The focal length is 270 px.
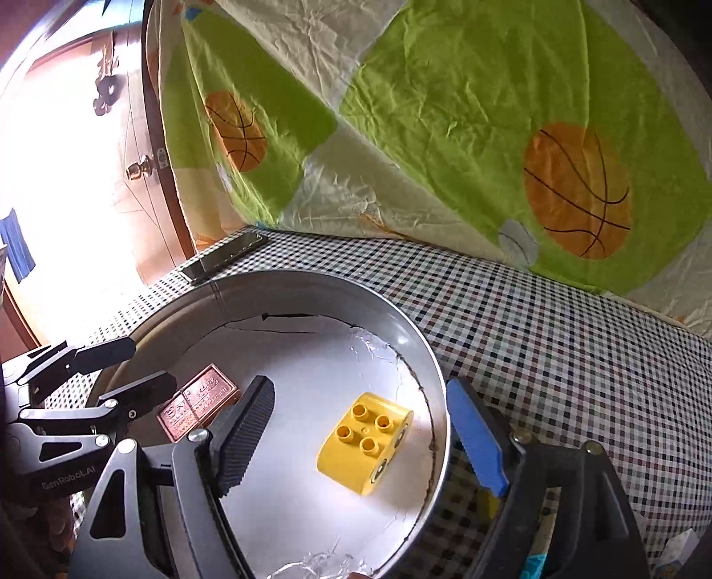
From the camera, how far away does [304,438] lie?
174 mm

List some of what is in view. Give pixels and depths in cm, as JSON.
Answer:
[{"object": "bar", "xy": [198, 401], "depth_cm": 17.9}, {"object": "brick", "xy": [365, 446], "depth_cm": 13.1}]

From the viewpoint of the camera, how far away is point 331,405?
0.194 metres

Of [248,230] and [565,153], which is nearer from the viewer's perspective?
[565,153]

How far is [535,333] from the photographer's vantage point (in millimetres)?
240

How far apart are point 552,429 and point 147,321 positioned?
0.363 metres

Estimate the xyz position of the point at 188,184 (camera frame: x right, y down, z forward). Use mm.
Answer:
(-377, -270, 472)

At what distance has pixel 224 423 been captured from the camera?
0.076 m

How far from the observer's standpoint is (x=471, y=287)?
30.5cm

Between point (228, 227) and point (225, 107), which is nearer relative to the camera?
point (225, 107)

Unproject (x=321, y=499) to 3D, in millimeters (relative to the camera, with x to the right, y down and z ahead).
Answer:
(-23, 120, 138)

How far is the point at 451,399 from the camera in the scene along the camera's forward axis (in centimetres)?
10.6

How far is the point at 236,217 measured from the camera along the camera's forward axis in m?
0.519

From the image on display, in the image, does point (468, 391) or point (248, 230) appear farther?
point (248, 230)

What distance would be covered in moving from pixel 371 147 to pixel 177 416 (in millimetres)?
366

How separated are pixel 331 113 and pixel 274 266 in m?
0.235

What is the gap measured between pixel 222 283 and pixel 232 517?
0.205 metres

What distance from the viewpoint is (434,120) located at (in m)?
0.246
